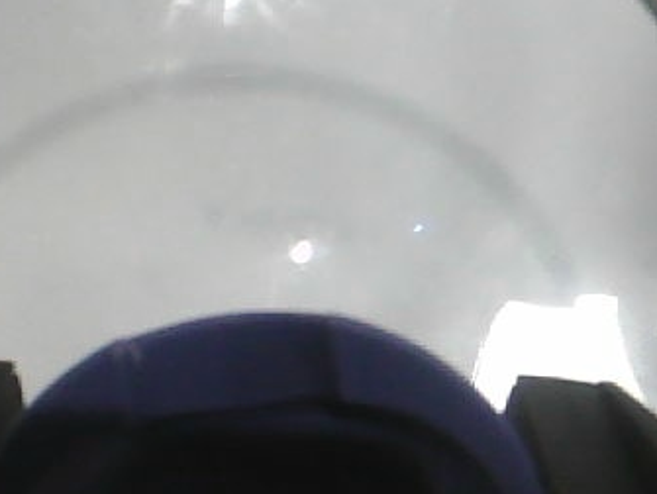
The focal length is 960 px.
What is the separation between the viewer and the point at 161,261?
21.9 cm

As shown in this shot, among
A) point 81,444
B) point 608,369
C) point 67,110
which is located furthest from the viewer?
point 608,369

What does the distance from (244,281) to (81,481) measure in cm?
13.8

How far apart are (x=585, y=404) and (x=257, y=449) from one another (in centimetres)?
3.8

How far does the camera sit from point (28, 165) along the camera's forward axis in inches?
8.29

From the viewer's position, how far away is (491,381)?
0.759 feet

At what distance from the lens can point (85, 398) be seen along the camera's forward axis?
3.30 inches

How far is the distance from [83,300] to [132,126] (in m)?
0.042

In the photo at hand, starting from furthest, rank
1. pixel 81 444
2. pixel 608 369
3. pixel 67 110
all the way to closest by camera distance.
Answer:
pixel 608 369 > pixel 67 110 > pixel 81 444

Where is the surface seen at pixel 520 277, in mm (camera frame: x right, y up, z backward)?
(44, -7, -227)

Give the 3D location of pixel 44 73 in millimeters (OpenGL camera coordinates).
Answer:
(-62, 38, -206)

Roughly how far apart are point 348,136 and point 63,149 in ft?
0.209

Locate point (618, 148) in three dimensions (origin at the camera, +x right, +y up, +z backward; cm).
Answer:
(6.5, 2.2, -22.3)

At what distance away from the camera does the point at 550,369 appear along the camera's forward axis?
0.233m

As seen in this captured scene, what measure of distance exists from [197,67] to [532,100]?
0.075 m

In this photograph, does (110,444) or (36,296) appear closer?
(110,444)

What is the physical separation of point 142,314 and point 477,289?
78 mm

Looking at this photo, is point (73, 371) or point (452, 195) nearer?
point (73, 371)

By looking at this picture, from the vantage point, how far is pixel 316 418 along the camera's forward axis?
0.279ft

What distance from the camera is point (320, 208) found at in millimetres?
219

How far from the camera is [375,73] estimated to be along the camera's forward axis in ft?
0.698

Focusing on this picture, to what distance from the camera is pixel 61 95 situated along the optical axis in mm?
207

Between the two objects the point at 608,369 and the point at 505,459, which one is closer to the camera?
the point at 505,459
